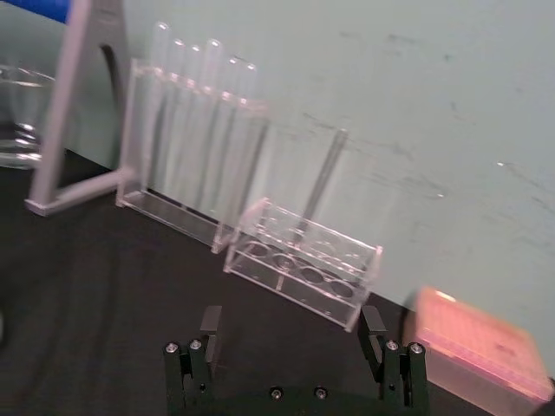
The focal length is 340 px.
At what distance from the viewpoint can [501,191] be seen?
13.84 inches

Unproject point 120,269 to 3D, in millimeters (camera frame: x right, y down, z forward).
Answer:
(-158, 64, 349)

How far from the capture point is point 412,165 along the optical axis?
0.376 metres

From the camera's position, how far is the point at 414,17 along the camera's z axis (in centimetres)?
33.1

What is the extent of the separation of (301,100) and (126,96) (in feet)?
0.743

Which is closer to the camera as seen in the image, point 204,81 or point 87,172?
point 204,81

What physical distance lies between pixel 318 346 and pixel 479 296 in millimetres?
207

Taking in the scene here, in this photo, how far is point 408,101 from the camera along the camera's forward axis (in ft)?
1.171

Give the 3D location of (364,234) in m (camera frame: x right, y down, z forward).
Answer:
(0.110, 0.033, 0.423)

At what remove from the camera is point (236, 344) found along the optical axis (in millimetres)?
310

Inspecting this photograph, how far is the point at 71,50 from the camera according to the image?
1.152 ft

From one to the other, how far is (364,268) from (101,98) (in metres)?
0.448

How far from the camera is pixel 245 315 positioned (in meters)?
0.344

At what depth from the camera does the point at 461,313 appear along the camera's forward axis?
368 millimetres

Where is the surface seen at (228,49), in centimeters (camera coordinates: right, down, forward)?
(-5.7, -19.2, 41.1)

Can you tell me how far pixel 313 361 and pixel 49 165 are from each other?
0.350 metres

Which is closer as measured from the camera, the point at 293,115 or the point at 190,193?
the point at 293,115

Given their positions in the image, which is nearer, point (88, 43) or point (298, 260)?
point (88, 43)

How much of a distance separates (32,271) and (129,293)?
3.53 inches

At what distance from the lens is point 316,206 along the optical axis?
17.06 inches

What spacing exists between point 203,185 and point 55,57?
308mm
